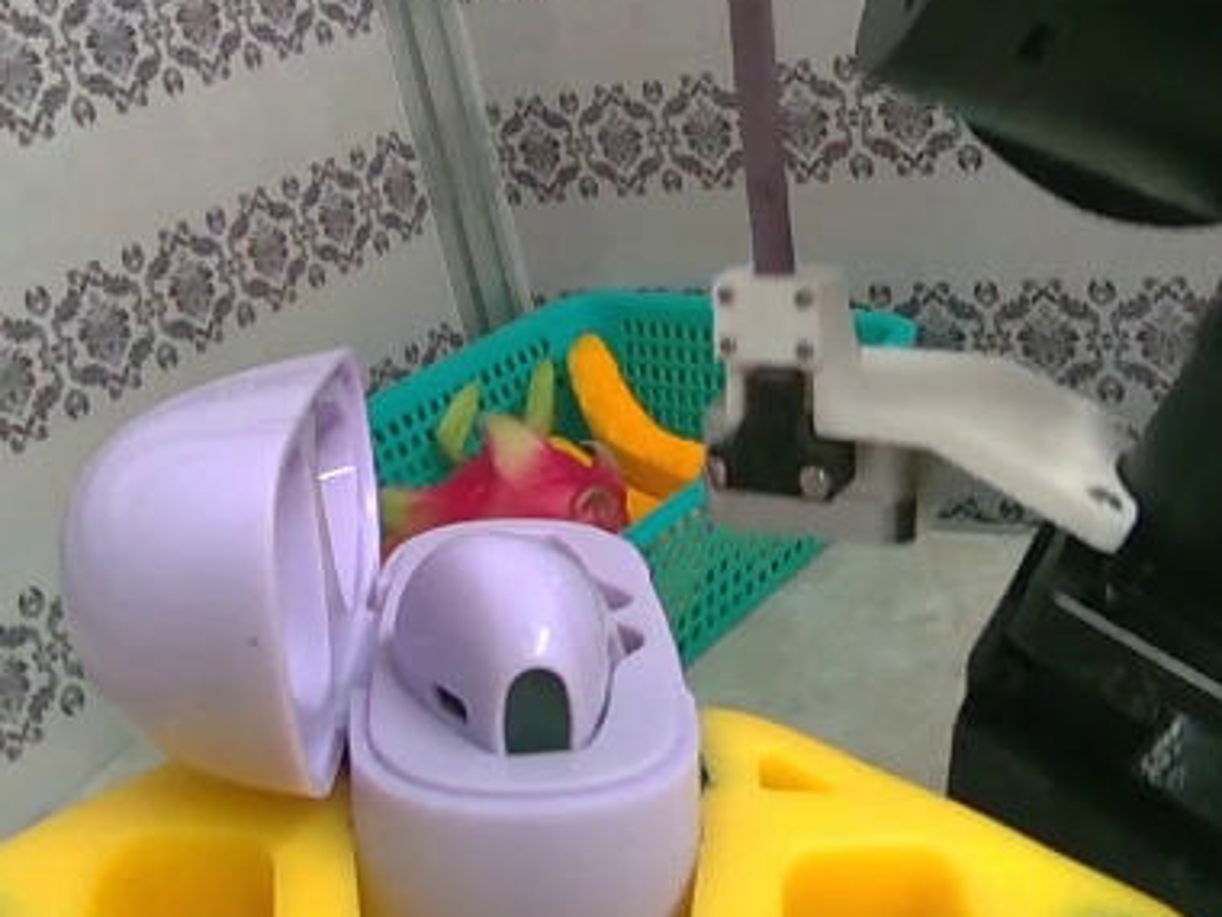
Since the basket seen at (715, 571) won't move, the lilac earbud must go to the right in the image to meet it.
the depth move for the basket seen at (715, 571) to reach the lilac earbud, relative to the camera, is closer
